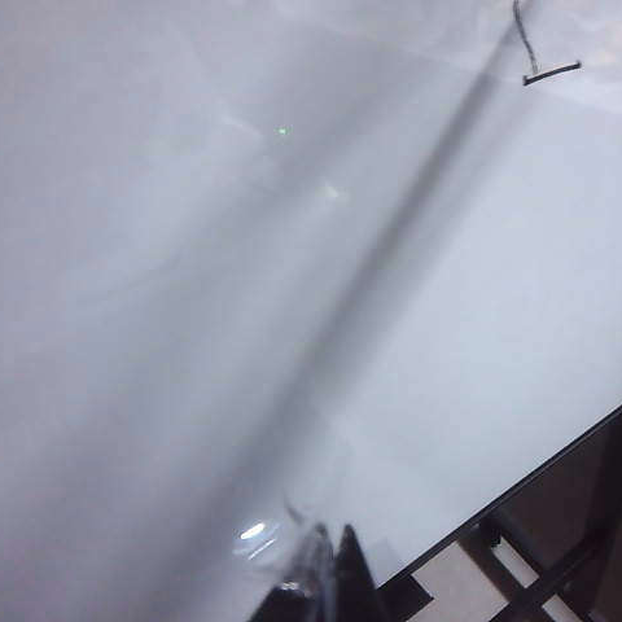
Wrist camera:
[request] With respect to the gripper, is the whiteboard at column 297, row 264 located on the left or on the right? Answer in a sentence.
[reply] With the gripper as reference, the whiteboard at column 297, row 264 sits to the left.
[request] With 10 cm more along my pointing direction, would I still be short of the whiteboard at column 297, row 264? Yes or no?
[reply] yes
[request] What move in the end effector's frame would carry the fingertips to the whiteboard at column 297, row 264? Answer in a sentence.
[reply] In the gripper frame, the offset from the fingertips to the whiteboard at column 297, row 264 is 3.7 cm to the left, 3.9 cm down and 19.7 cm forward.
